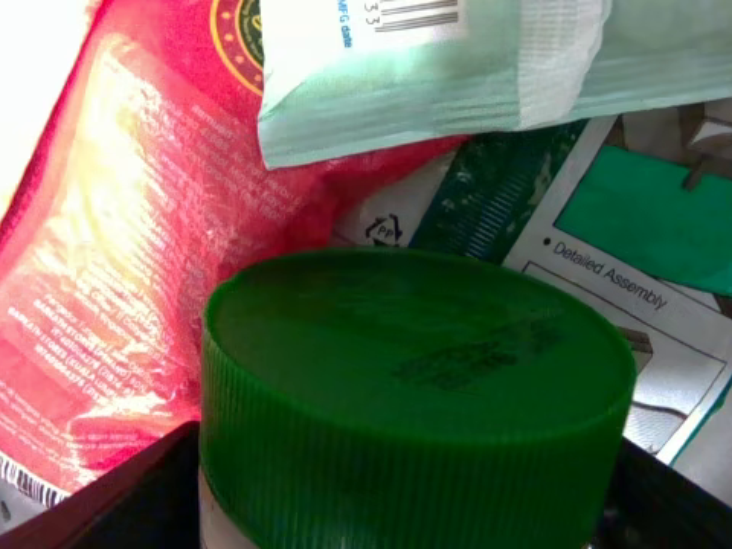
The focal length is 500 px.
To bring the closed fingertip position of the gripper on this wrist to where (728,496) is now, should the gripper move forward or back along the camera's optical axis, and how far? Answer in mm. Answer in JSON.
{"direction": "forward", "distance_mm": 21}

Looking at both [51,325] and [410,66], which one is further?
[51,325]

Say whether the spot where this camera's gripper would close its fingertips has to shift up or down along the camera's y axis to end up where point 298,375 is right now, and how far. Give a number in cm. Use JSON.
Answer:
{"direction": "up", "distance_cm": 2.1}

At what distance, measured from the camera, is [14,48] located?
82 mm

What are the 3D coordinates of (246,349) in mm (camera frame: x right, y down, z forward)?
(-16, 10, 67)

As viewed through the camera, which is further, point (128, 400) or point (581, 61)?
point (128, 400)

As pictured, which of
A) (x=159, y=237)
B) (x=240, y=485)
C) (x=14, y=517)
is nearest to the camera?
(x=240, y=485)

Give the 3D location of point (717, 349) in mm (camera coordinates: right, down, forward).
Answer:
(75, 16, 102)

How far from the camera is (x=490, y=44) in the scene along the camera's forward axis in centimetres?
7.1

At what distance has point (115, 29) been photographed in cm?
8.0

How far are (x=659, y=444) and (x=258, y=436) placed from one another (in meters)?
0.095

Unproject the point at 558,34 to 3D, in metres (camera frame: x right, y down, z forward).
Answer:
(0.028, -0.035, 0.070)

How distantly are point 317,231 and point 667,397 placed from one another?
0.275 ft

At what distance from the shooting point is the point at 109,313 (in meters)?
0.093

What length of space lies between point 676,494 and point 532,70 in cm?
6.3

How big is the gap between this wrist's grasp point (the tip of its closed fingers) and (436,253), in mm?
41

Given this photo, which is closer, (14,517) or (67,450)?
(67,450)

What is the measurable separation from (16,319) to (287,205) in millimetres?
58

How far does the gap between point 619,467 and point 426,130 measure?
6.0 cm

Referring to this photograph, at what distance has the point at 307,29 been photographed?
0.239ft

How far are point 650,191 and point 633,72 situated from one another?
0.028 meters

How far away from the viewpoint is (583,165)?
0.094 meters

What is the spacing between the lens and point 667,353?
0.102m

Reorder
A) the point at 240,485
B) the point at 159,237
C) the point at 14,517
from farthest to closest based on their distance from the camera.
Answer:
the point at 14,517, the point at 159,237, the point at 240,485

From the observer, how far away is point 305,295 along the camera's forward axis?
83 mm

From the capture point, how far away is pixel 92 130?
0.084m

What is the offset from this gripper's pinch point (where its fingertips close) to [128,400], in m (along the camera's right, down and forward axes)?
(-0.049, -0.010, 0.001)
